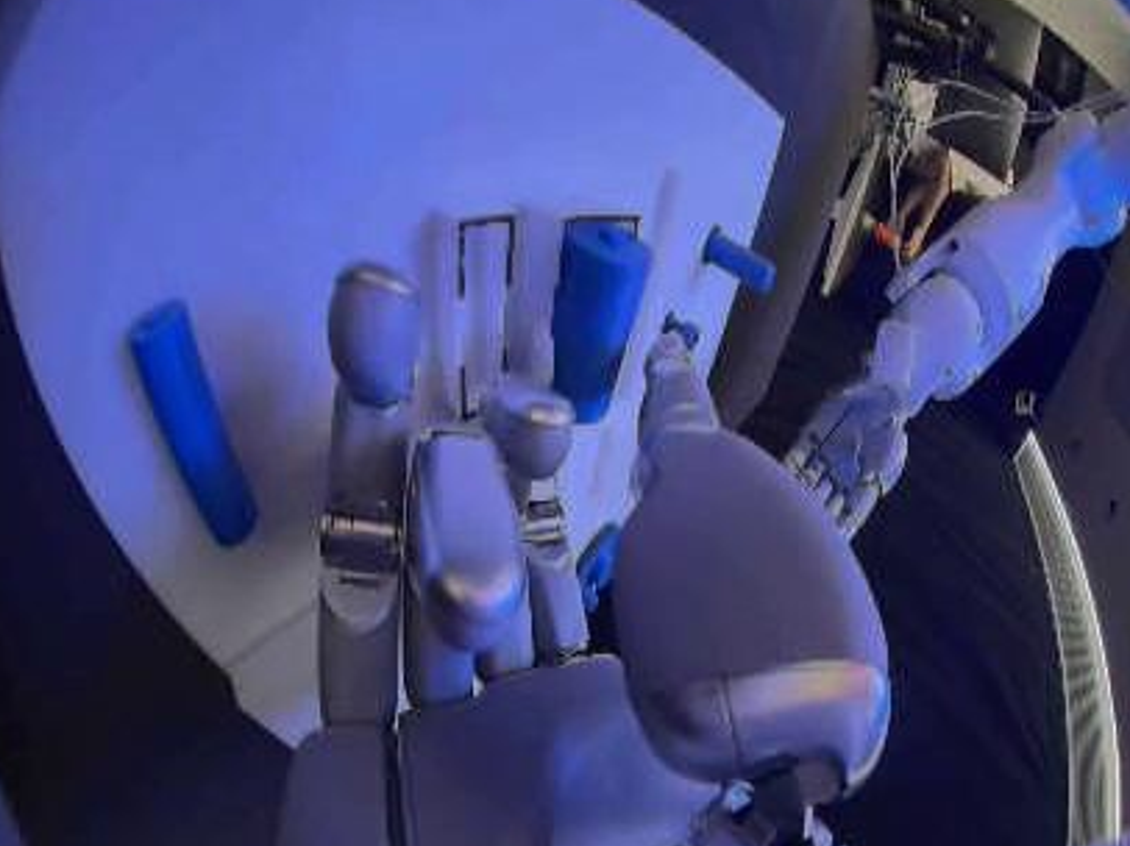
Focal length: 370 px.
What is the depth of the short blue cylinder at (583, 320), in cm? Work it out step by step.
Actual span ≈ 2.7 cm
Edge pixels: (555, 316), (632, 329)
Span in the image = sqrt((632 - 555)^2 + (329 - 316)^2) = 78 px
Depth = focal length * actual span / span in the image = 370 * 2.7 / 78 = 12.8 cm
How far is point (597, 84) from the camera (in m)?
0.112
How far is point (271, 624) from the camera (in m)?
0.103
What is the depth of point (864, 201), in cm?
117.5
